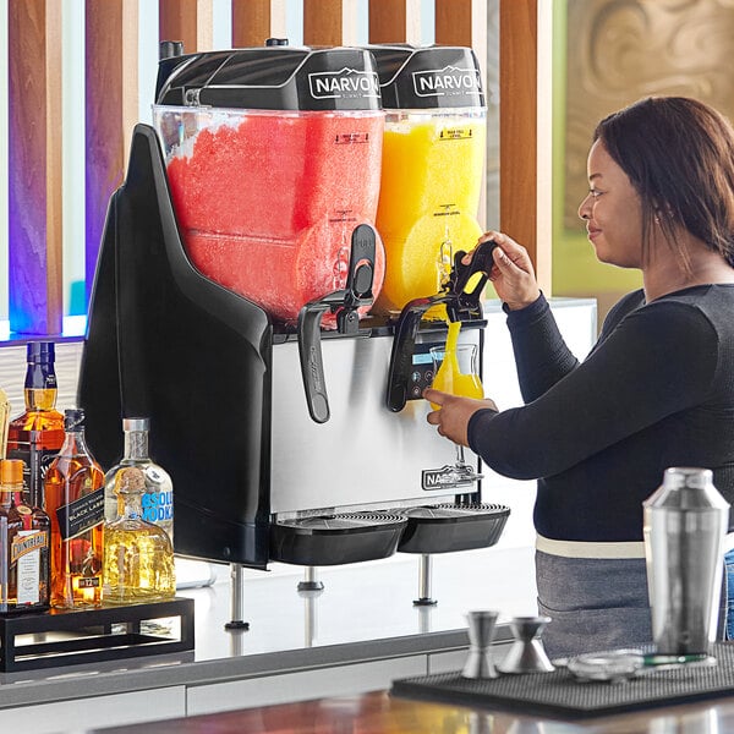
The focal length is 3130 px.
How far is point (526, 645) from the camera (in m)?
4.099
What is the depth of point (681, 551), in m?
4.124
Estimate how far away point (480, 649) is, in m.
4.073
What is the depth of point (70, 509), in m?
4.697
